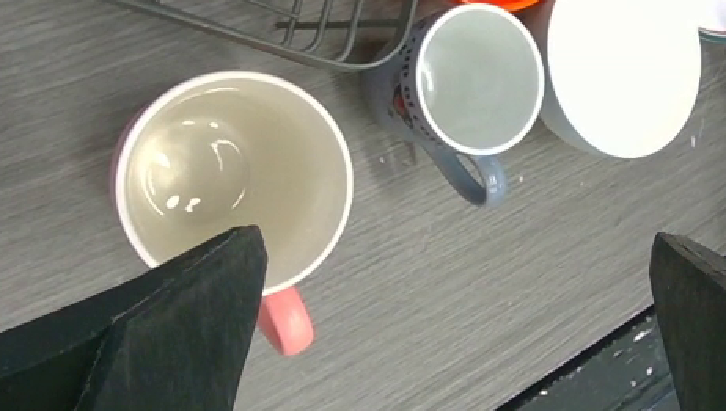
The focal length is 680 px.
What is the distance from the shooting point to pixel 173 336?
0.366ft

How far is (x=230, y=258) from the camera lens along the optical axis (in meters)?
0.135

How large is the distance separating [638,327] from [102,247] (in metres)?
0.347

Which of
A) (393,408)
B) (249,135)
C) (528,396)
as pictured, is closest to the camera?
(249,135)

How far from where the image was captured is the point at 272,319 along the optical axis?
27.2cm

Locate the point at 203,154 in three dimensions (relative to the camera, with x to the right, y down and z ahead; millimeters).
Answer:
(-75, -25, 341)

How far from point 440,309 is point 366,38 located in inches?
6.40

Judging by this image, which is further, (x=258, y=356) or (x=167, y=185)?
(x=258, y=356)

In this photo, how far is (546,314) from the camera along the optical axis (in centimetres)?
43.3

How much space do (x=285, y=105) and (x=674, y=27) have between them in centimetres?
25.2

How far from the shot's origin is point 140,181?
1.056 feet

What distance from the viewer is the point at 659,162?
46.2cm

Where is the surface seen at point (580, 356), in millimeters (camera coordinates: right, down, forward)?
(149, 103, 452)

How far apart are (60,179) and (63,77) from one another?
45 mm

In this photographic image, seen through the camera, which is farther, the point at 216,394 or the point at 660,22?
the point at 660,22

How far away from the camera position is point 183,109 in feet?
1.030

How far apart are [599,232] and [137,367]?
395mm

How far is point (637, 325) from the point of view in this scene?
0.466 meters

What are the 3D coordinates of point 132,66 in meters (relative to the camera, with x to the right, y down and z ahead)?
(-0.105, -0.065, 0.329)

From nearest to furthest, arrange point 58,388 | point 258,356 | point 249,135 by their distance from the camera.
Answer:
point 58,388 → point 249,135 → point 258,356

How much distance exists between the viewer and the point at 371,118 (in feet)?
1.232

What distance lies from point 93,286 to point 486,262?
21.2cm

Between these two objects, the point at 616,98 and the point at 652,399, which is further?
the point at 652,399
